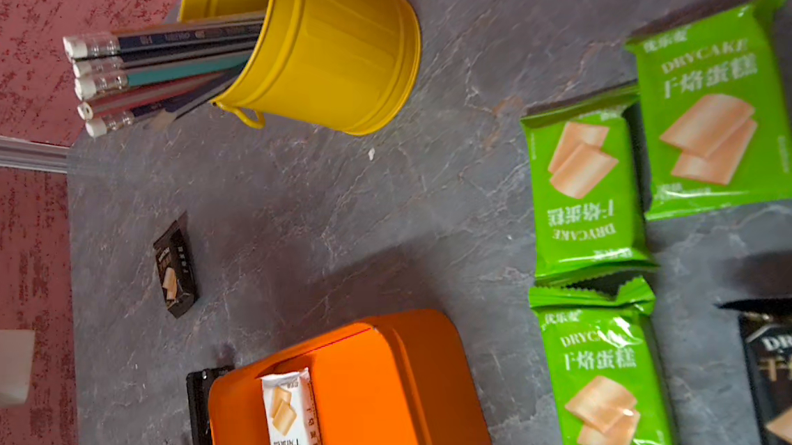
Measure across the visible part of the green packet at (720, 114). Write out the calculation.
True size ≈ 6.9 cm
Edges: (706, 17), (734, 205)
Size in the image = sqrt((734 - 706)^2 + (205 - 17)^2) = 190 px
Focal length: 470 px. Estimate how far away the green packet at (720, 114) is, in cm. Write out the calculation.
Distance = focal length * true size / size in the image = 470 * 6.9 / 190 = 17.1 cm
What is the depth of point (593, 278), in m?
0.209
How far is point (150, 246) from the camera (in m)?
0.567
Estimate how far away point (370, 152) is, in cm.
32.4
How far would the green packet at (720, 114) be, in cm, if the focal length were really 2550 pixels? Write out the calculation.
Distance = focal length * true size / size in the image = 2550 * 6.9 / 190 = 92.6 cm
